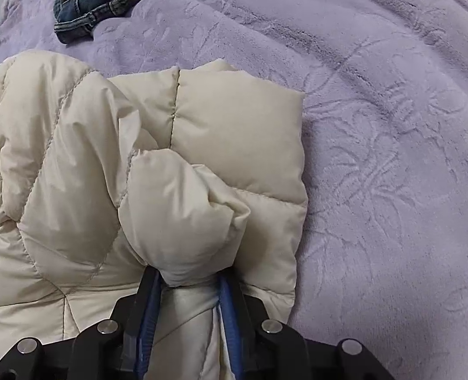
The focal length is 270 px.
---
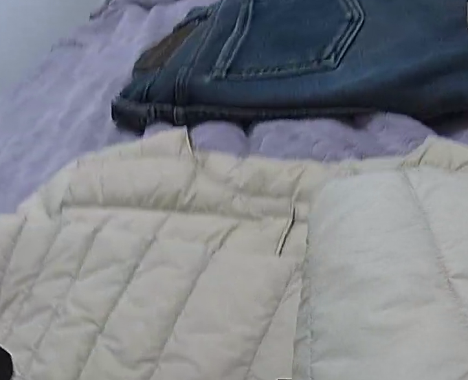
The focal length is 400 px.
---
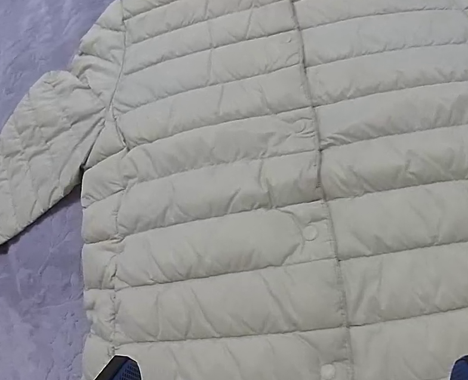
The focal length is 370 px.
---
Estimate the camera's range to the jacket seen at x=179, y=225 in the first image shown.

0.092 m, roughly.

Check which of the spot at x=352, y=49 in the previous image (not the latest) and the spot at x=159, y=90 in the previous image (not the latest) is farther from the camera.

The spot at x=159, y=90 in the previous image (not the latest) lies farther out.

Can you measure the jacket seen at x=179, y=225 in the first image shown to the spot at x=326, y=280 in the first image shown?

Around 0.074 m.

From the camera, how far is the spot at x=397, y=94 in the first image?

Roughly 0.126 m.

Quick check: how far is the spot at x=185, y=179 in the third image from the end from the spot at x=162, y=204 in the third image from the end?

roughly 0.013 m

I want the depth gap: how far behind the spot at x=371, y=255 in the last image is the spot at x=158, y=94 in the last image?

Approximately 0.105 m.

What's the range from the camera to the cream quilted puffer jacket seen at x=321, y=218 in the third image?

0.238 m.

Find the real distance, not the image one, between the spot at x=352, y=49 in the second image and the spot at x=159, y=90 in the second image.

About 0.186 m apart.

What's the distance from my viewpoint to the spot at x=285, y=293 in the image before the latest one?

It's 0.185 m away.

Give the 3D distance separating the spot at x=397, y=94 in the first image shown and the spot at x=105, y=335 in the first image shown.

It's about 0.174 m.

